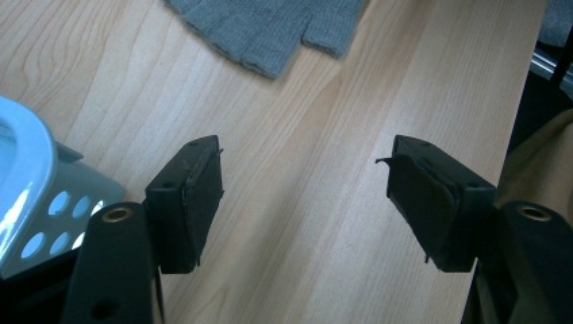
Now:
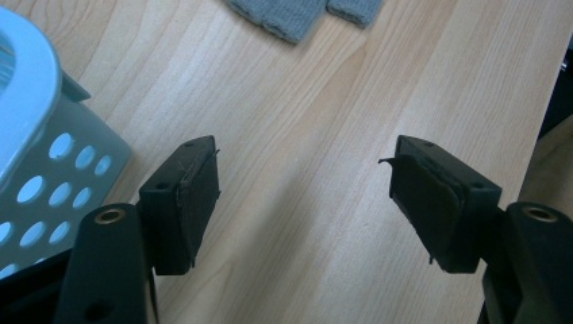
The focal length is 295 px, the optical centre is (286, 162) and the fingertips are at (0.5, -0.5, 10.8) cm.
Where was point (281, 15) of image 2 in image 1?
[259, 52]
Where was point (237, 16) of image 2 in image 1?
[218, 55]
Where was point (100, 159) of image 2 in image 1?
[95, 205]
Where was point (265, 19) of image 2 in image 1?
[244, 58]
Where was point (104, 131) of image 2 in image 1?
[97, 179]
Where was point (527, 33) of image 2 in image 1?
[492, 52]
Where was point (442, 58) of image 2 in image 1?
[413, 81]
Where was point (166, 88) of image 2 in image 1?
[155, 128]
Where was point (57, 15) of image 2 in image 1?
[49, 65]
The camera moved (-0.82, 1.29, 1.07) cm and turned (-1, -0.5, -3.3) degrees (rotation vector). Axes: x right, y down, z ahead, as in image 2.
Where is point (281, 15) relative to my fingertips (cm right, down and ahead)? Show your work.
In image 1: (259, 52)
Lens distortion: small
With the camera's turn undone = (259, 52) rotated by (1, 0.5, 3.3) degrees = (268, 45)
Disparity in y = 45 - 15 = 30 px
Pixels from centre = 45 - 162 = -117 px
Depth = (focal length · move down - pixels from centre · move ahead) / disparity = (295 · 1.29 - (-117) · 1.07) / 30 = (380.55 - (-125.19)) / 30 = 505.74 / 30 = 16.9 cm
Right of the camera = (x - centre x) · depth / focal length = (281 - 286) · 16.9 / 295 = -0.3 cm
Down from the camera = (y - centre y) · depth / focal length = (15 - 162) · 16.9 / 295 = -8.4 cm
Offset = (right, down, depth) - fingertips = (-0.3, -8.4, 16.9) - (0.5, -0.5, 10.8) = (-0.8, -7.9, 6.1) cm
If I closed now, would that point be between the fingertips? no
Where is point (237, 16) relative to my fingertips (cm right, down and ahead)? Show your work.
In image 1: (218, 55)
Lens distortion: small
With the camera's turn undone = (218, 55) rotated by (1, 0.5, 3.3) degrees = (227, 46)
Disparity in y = 46 - 16 = 30 px
Pixels from centre = 46 - 162 = -116 px
Depth = (focal length · move down - pixels from centre · move ahead) / disparity = (295 · 1.29 - (-116) · 1.07) / 30 = (380.55 - (-124.12)) / 30 = 504.67 / 30 = 16.8 cm
Right of the camera = (x - centre x) · depth / focal length = (237 - 286) · 16.8 / 295 = -2.8 cm
Down from the camera = (y - centre y) · depth / focal length = (16 - 162) · 16.8 / 295 = -8.3 cm
Offset = (right, down, depth) - fingertips = (-2.8, -8.3, 16.8) - (0.5, -0.5, 10.8) = (-3.3, -7.8, 6.0) cm
If I closed now, would that point be between the fingertips? no
